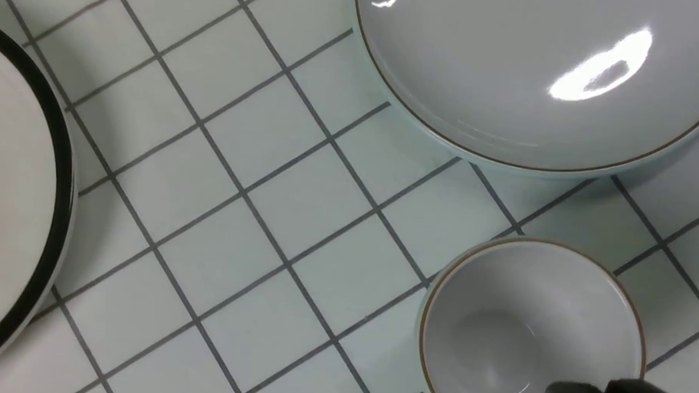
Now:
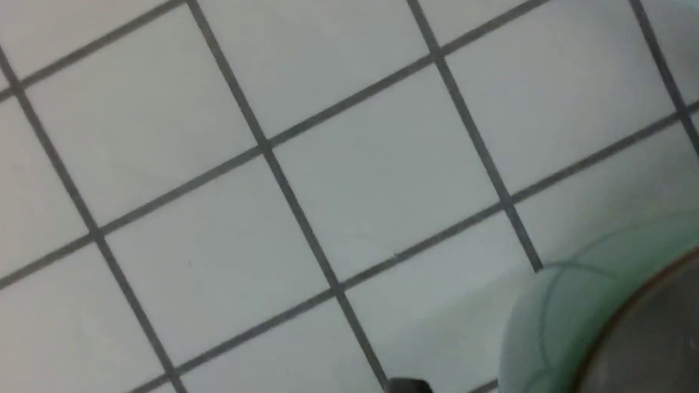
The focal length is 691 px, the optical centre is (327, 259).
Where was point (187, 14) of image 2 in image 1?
[243, 202]
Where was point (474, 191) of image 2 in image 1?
[405, 277]
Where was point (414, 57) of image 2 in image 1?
[365, 211]
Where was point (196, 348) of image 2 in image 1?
[255, 381]
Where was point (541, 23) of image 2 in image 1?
[430, 188]
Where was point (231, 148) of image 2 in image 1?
[268, 267]
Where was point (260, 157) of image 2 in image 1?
[285, 270]
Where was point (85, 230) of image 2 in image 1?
[190, 319]
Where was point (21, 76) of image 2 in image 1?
[155, 240]
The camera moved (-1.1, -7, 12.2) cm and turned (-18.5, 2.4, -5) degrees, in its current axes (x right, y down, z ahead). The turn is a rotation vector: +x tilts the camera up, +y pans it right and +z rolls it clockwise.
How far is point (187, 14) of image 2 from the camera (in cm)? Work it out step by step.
Match in image 1: (243, 202)
Lens distortion: small
Corrected for the turn = (243, 202) rotated by (18.5, -2.4, 5) degrees = (221, -48)
Disparity in y = -48 - 14 = -62 px
Pixels from centre = -48 - 259 = -307 px
Depth = (focal length * move down - pixels from centre * move ahead) / disparity = (691 * (-7) - (-307) * 12.2) / (-62) = (-4837 - (-3745.4)) / (-62) = -1091.6 / (-62) = 17.6 cm
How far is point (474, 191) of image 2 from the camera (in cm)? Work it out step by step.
Match in image 1: (405, 277)
Lens distortion: small
Corrected for the turn = (405, 277) rotated by (18.5, -2.4, 5) degrees = (386, 54)
Disparity in y = 54 - 191 = -137 px
Pixels from centre = 54 - 259 = -205 px
Depth = (focal length * move down - pixels from centre * move ahead) / disparity = (691 * (-7) - (-205) * 12.2) / (-137) = (-4837 - (-2501)) / (-137) = -2336 / (-137) = 17.1 cm
